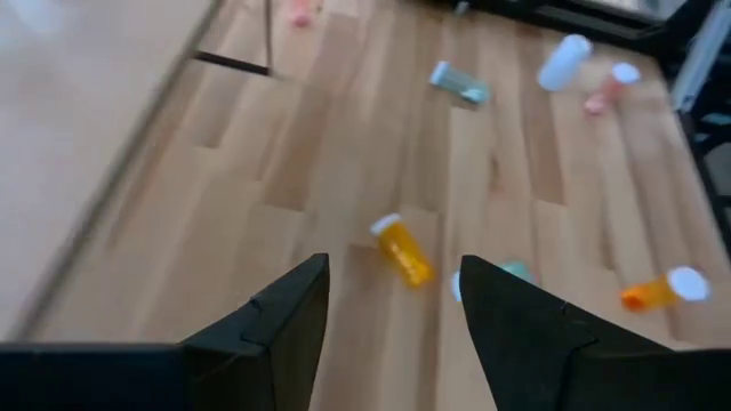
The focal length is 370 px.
Query: nearest to the jaws — the white cap at pixel <689, 284> or the orange bottle at pixel <396, 241>?
Result: orange bottle
